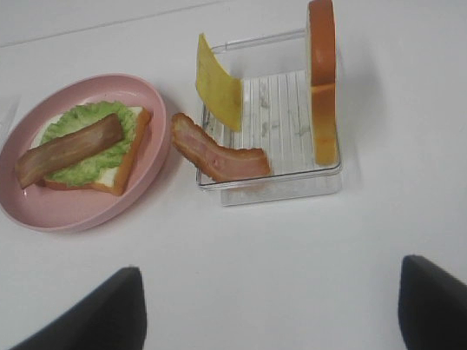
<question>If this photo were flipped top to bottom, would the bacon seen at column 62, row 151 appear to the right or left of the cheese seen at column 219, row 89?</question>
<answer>left</answer>
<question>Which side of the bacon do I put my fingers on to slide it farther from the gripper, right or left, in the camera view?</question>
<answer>right</answer>
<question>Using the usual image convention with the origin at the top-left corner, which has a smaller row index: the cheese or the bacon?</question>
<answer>the cheese</answer>
